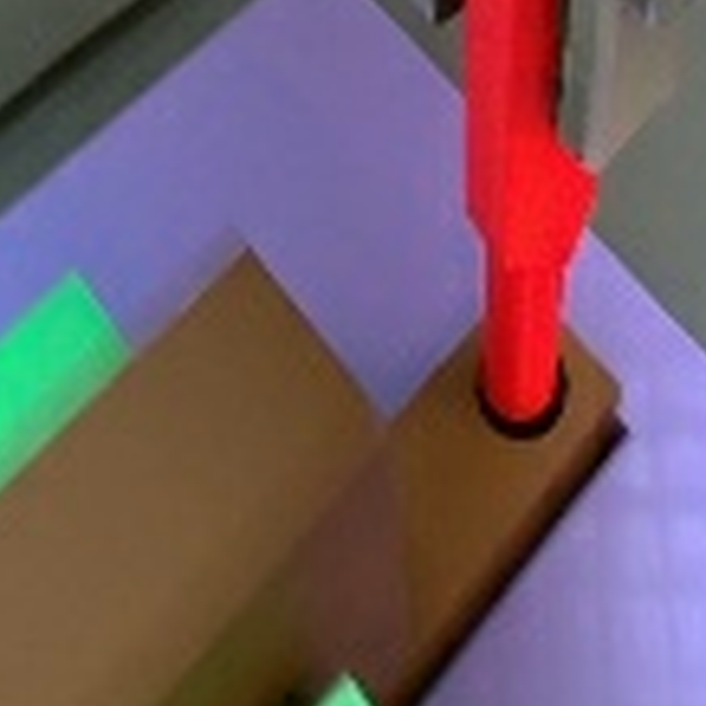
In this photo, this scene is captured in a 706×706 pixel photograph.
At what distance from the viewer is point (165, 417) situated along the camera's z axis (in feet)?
0.439

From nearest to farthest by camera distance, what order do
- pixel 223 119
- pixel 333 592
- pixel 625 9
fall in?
pixel 625 9 < pixel 333 592 < pixel 223 119

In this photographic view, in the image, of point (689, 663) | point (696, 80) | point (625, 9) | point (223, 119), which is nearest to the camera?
point (625, 9)

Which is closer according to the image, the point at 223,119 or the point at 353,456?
the point at 353,456

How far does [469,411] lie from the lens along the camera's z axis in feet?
0.682

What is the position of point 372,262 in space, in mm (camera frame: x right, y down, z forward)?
(5, -16, 235)

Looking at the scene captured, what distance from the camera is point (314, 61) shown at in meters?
0.260

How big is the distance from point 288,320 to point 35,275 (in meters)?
0.121

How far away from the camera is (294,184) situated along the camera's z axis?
0.246 m

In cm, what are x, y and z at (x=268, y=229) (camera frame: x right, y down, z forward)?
(-1.9, -2.2, 24.1)

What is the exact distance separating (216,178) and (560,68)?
12.0 centimetres

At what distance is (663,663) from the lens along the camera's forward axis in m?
0.195

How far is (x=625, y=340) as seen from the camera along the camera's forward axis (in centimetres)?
22.2

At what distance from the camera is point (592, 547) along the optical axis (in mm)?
205

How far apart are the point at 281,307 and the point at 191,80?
134 mm

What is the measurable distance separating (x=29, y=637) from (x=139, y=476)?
1.8 centimetres

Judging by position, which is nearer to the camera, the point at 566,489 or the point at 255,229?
the point at 566,489

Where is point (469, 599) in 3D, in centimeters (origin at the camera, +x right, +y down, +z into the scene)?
(2.3, 3.6, 20.1)

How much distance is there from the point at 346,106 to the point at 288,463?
0.135 metres

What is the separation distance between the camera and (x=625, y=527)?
0.675 feet

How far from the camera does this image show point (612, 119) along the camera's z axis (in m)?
0.135

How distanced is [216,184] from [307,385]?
0.397 feet

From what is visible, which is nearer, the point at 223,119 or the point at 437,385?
the point at 437,385
